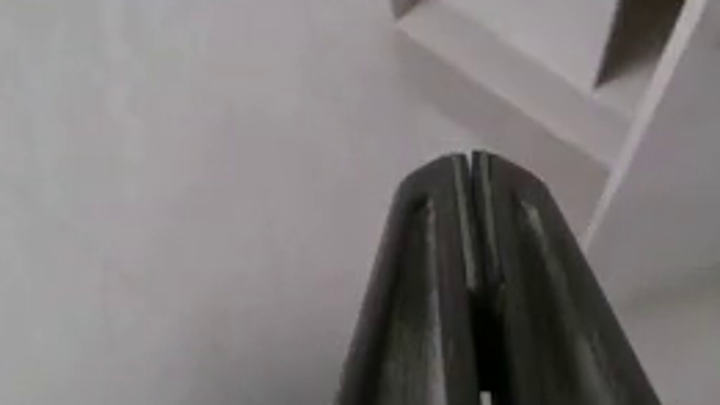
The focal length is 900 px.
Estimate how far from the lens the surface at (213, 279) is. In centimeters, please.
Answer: 121.6cm
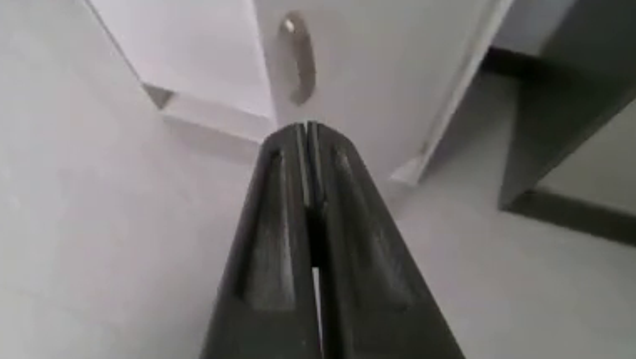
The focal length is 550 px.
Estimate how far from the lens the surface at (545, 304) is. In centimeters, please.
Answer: 112.9cm
